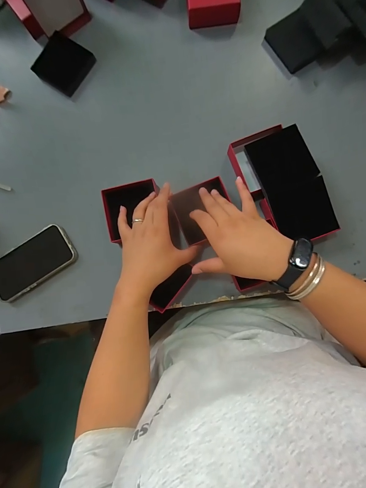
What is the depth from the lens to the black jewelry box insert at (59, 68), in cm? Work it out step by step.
Opposite edges: (42, 50), (85, 78)
Physical size across the view ≈ 9.1 cm
Apparent size = √((85 - 42)² + (78 - 50)²) = 51 px
Focal length ≈ 240 px
Distance = focal length × physical size / apparent size = 240 × 9.1 / 51 = 42.8 cm
